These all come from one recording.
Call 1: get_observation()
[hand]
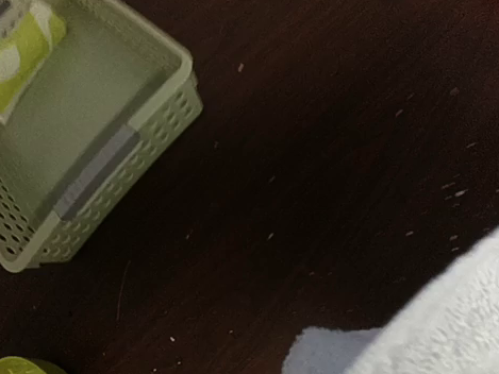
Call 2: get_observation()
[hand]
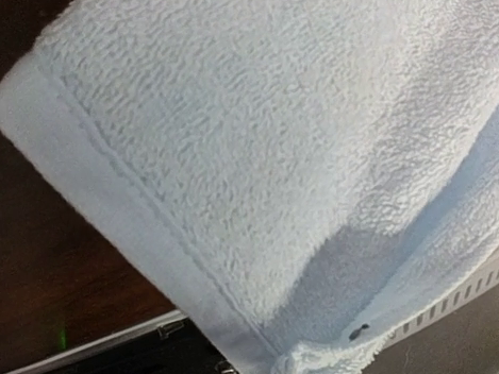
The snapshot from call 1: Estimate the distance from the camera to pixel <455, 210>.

279 millimetres.

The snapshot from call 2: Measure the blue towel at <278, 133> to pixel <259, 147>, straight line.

7 millimetres.

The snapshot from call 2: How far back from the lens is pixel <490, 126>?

126 millimetres.

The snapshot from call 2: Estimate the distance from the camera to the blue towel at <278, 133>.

113 millimetres.

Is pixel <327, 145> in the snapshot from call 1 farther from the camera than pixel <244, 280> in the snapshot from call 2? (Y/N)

Y.

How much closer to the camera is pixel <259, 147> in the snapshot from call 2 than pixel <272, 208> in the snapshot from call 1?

183 millimetres.

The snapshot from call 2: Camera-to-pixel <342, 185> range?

128 millimetres.

